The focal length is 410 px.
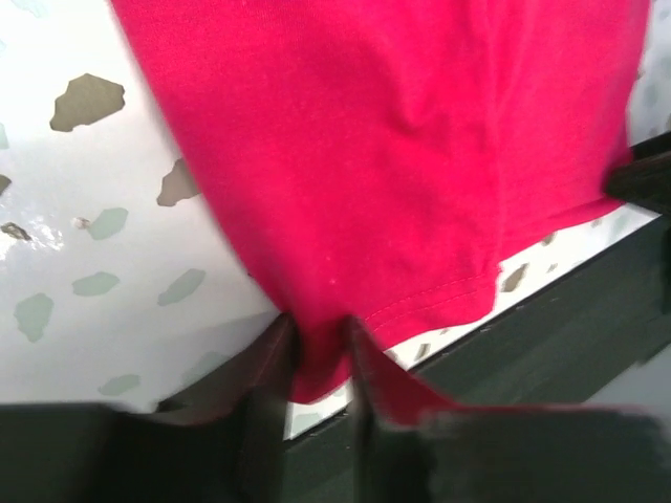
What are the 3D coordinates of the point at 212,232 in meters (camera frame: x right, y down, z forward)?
(-0.041, -0.007, 0.128)

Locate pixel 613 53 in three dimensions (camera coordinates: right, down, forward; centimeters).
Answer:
(11.8, -8.7, 17.5)

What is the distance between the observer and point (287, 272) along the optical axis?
0.451ft

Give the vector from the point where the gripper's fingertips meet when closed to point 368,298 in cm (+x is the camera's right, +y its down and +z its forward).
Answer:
(1.8, -0.8, 0.7)

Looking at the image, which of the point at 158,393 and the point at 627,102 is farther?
the point at 627,102

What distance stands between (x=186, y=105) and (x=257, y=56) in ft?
0.08

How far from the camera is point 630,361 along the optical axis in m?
0.30

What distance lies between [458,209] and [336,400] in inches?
3.88

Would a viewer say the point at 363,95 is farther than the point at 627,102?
No

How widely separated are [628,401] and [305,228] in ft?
1.08

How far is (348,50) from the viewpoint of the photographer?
4.75 inches

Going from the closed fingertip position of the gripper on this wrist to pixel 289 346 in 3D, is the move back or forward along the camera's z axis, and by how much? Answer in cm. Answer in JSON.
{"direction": "back", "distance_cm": 4.0}

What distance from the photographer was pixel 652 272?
27.7 cm

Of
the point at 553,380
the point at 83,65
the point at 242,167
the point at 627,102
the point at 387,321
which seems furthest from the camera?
the point at 553,380

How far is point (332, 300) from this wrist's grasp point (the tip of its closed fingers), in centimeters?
0.9

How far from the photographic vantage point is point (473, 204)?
0.15 metres

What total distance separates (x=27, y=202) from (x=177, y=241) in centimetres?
3.8

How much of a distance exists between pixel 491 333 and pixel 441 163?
0.352 feet

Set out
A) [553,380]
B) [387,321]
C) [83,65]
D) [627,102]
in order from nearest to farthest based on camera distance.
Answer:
[83,65] < [387,321] < [627,102] < [553,380]

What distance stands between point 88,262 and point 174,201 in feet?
0.10

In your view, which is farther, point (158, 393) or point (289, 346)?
point (158, 393)

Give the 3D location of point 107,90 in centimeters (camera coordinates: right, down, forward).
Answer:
(-6.0, -4.2, 10.3)

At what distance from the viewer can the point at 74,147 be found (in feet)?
0.34

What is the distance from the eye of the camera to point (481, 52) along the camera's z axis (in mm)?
140

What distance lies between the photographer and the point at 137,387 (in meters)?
0.13

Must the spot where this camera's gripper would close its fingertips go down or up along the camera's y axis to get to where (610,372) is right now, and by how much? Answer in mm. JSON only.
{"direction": "down", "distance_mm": 60}

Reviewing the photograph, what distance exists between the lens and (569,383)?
267 mm
